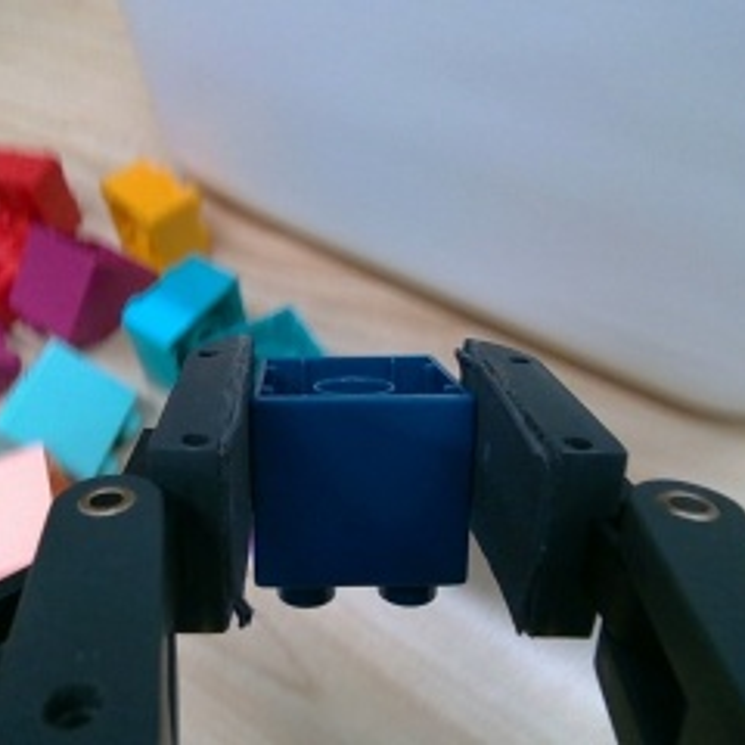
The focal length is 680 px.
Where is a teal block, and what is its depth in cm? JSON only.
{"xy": [69, 411], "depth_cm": 18.5}
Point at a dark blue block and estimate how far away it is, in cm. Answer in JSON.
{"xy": [361, 423], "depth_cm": 9.4}
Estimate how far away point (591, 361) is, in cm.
19.5
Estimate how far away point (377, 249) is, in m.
0.216
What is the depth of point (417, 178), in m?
0.183
